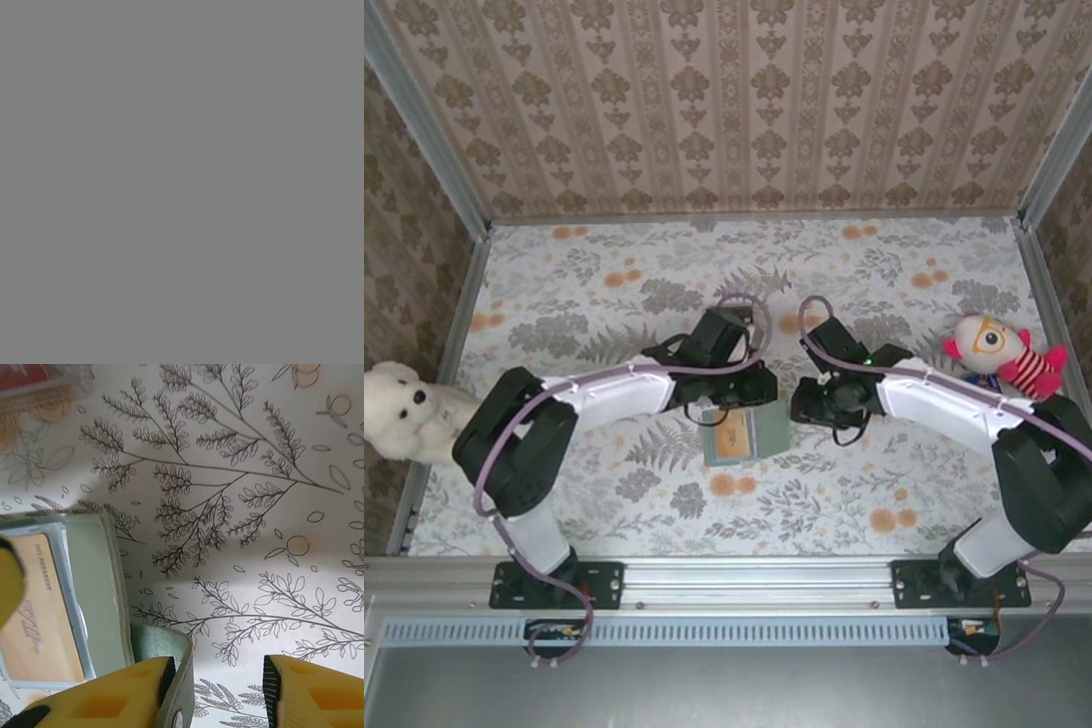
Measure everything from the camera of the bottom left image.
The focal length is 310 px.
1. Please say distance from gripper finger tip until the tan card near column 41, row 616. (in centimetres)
The tan card near column 41, row 616 is 12 cm away.
